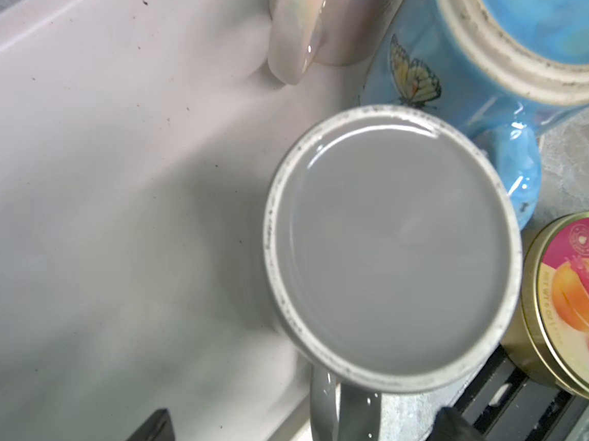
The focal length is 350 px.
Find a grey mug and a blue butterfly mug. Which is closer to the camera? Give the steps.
Grey mug: pixel (392, 251), depth ≈ 9.6 cm
Blue butterfly mug: pixel (551, 6), depth ≈ 12.0 cm
Depths: 9.6 < 12.0
Closer: grey mug
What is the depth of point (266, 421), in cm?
18.6
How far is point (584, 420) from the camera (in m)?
0.21
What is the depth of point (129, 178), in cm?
19.8
